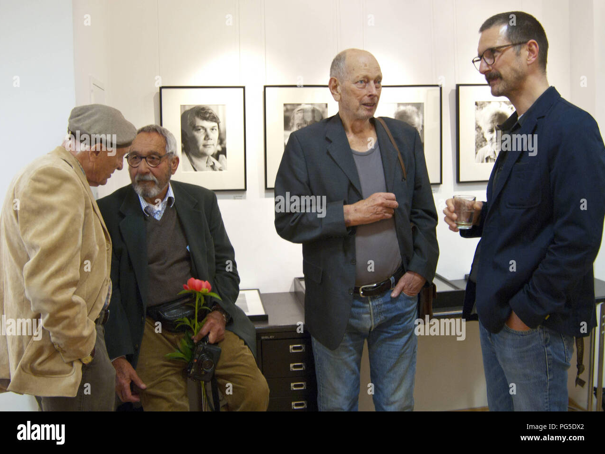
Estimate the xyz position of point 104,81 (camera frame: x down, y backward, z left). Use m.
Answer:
(-0.90, -3.03, 1.22)

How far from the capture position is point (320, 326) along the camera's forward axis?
224cm

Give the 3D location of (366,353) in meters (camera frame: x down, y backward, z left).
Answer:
(0.89, -3.44, -0.45)

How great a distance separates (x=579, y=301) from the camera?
1.77m

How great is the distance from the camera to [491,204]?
1956mm

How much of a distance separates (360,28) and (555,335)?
247 cm

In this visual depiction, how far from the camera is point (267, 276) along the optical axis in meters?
3.47

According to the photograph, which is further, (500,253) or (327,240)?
(327,240)

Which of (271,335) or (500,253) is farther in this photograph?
(271,335)

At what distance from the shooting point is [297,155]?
2.28m

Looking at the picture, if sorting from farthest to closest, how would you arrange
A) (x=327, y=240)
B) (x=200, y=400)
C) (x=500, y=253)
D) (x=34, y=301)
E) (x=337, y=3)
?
(x=337, y=3) > (x=200, y=400) > (x=327, y=240) > (x=500, y=253) > (x=34, y=301)

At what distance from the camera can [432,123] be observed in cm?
353

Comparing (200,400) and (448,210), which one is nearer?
(448,210)

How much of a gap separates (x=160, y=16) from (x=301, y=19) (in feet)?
3.07

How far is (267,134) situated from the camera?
3.34 meters

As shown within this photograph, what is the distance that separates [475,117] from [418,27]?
0.76 metres

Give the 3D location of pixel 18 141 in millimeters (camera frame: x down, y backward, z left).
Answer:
(-405, -2335, 1350)

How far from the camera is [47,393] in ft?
5.43

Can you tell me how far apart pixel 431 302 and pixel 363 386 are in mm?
1290

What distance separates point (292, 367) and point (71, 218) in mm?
1665

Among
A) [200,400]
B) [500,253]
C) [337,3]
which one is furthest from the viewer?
[337,3]

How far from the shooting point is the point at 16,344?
65.2 inches

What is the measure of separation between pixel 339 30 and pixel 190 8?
1012mm
